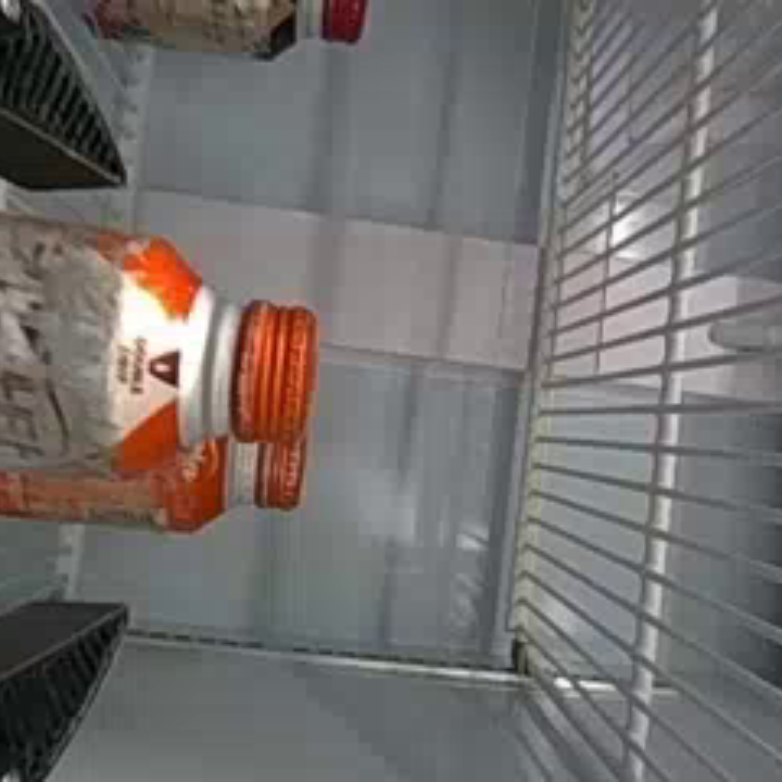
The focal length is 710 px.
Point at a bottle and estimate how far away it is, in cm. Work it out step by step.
Pixel: (17, 343)
Edge pixels: (37, 464), (57, 227)
Apparent size = √((57 − 37)² + (464 − 227)²) = 238 px
True size ≈ 5.7 cm
Depth = focal length × true size / apparent size = 710 × 5.7 / 238 = 17.0 cm
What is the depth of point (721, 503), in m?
0.247
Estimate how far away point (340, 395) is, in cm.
46.1
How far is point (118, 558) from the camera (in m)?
0.439
